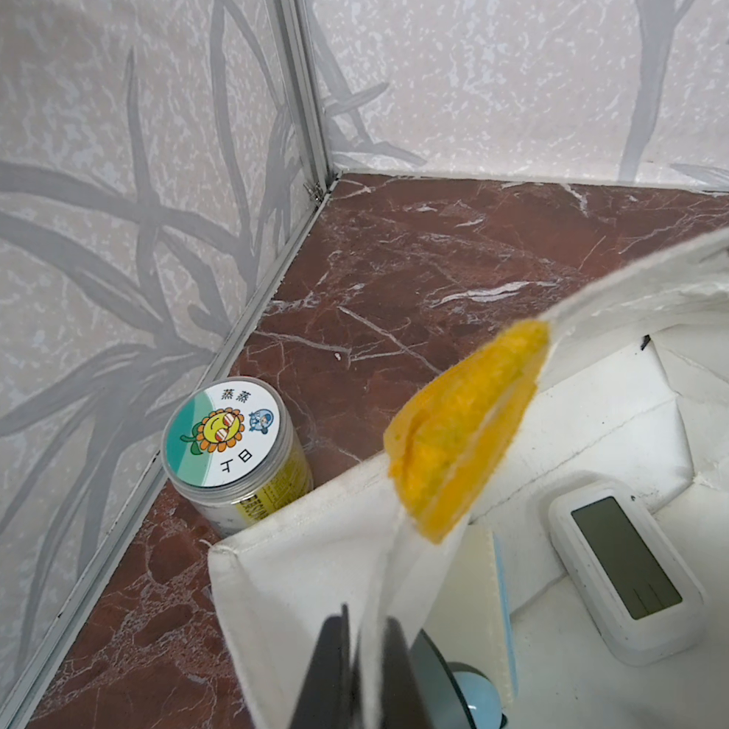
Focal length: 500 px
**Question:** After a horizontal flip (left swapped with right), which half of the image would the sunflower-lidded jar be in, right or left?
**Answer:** right

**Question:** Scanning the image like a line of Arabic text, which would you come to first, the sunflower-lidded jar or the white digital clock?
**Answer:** the white digital clock

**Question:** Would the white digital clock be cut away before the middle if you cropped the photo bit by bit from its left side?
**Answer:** no

